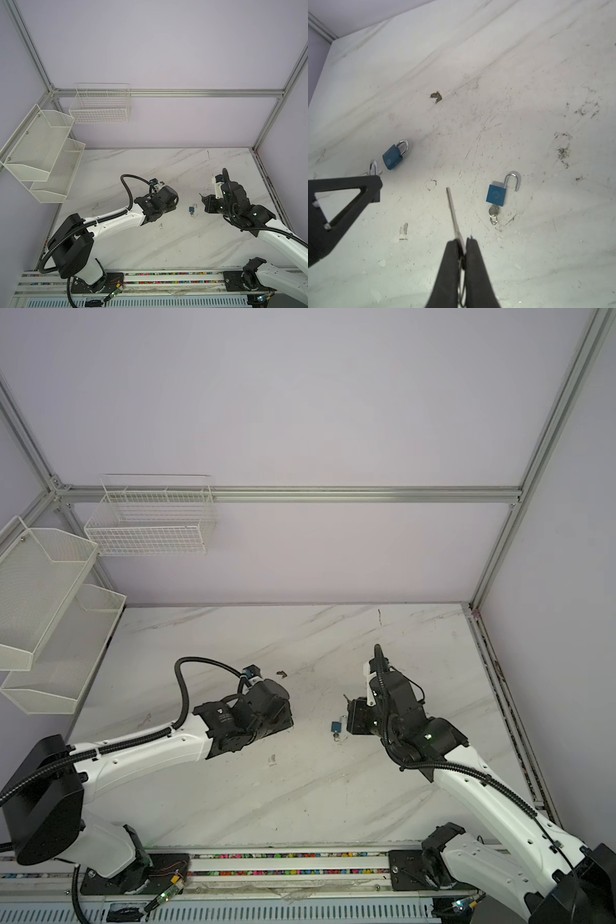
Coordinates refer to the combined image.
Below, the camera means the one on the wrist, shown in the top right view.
(1) Any idea how far the spot at pixel column 600, row 25 is from the larger shut blue padlock @ column 393, row 157? Tell me briefly.
Solution: About 407 mm.
(2) How far off is the silver key @ column 453, row 211 from the small blue padlock @ column 496, row 195? Tell me briefly.
Solution: Around 75 mm, point to point.
(3) Check if the spot at pixel column 494, row 250 is closer to camera than the spot at pixel column 614, row 254. Answer yes or no.
Solution: no
(4) The spot at pixel column 338, row 281 — depth? Answer in a sentence.
Solution: The spot at pixel column 338, row 281 sits about 345 mm away.
(5) Give me the range from the camera to the larger shut blue padlock @ column 393, row 157. Tell me briefly.
Solution: Approximately 350 mm.
(6) Between the spot at pixel column 614, row 254 and the spot at pixel column 494, row 250, what's the distance? Answer in a sentence.
Solution: That's roughly 135 mm.
(7) how far away is the silver key @ column 453, row 211 from the camera in this shot
Answer in a sentence.
Solution: It's about 281 mm away.
(8) From where this photo was taken, how far away is the small blue padlock @ column 496, row 195? Tell me briefly.
Solution: 254 mm from the camera.
